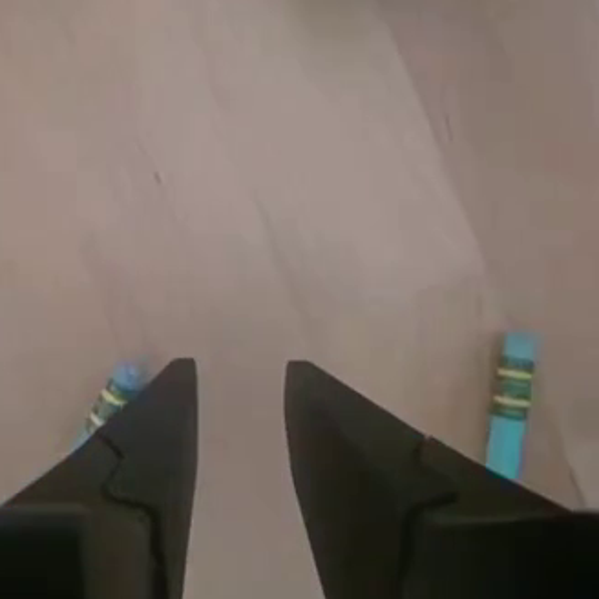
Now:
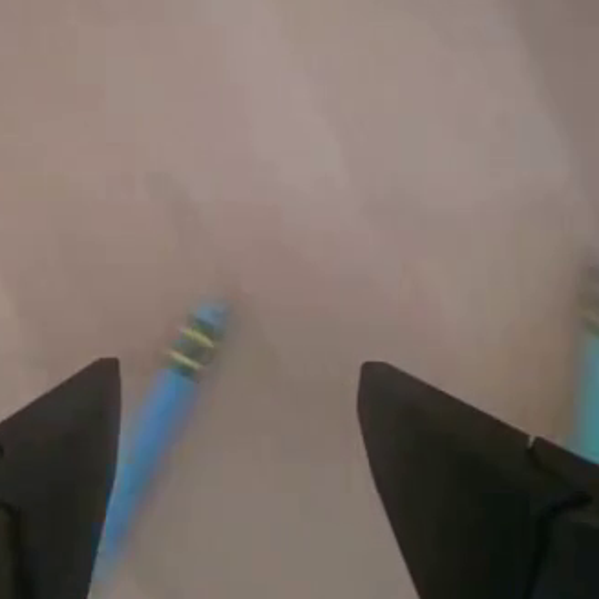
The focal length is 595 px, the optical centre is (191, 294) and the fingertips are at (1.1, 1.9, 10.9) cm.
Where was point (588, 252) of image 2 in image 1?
[492, 336]
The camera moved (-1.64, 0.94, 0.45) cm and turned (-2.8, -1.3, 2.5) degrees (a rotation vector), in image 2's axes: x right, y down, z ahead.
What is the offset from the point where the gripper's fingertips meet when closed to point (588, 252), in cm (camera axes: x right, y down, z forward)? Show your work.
Same point in image 1: (492, 336)
Lens distortion: small
With the camera's turn undone = (492, 336) rotated by (2.8, 1.3, -2.5) degrees = (510, 294)
Shift in x = 510 - 588 = -78 px
Pixels from centre = 510 - 191 = 319 px
Depth = (focal length × move right - pixels from centre × move ahead) / shift = (595 × (-1.64) - 319 × 0.45) / (-78) = (-975.8 - 143.55) / (-78) = -1119.35 / (-78) = 14.4 cm
Right of the camera = (x - centre x) × depth / focal length = (588 - 191) × 14.4 / 595 = 9.6 cm
Down from the camera = (y - centre y) × depth / focal length = (252 - 294) × 14.4 / 595 = -1.0 cm
Offset = (right, down, depth) - fingertips = (9.6, -1.0, 14.4) - (1.1, 1.9, 10.9) = (8.5, -2.9, 3.5) cm
Would the fingertips close on that exact spot? no
